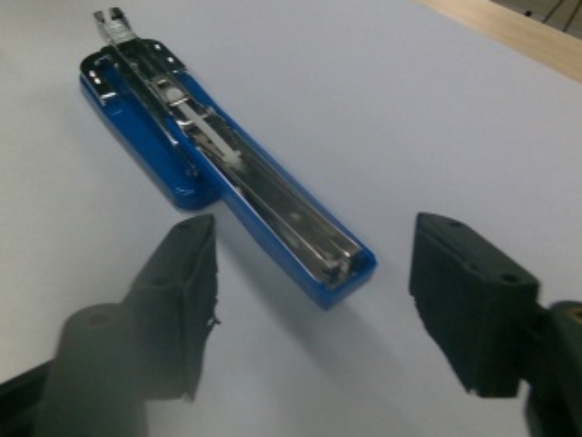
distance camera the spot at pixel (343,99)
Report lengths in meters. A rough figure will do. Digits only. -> 0.25
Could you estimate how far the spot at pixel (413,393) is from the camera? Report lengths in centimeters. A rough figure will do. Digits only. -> 15
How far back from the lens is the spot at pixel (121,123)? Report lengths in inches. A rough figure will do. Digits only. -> 8
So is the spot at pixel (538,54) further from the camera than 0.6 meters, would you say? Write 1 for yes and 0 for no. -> 0
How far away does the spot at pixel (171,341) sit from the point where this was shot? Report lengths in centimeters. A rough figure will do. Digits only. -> 7
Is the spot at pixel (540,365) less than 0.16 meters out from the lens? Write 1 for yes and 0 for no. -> 1
